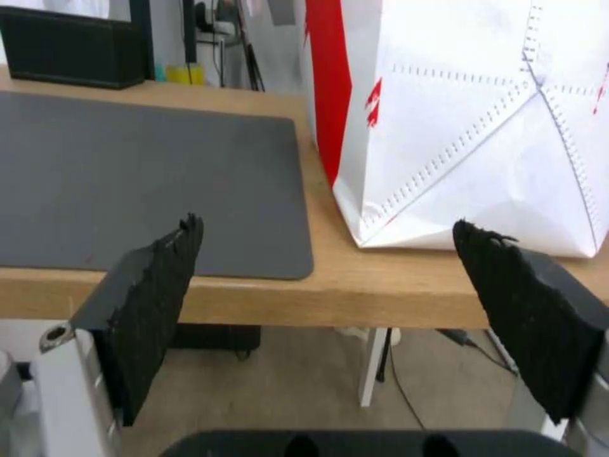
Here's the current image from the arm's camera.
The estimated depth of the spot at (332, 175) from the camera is 24.6 cm.
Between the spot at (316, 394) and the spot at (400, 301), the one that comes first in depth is the spot at (400, 301).
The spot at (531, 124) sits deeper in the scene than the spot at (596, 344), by 12.5 cm.
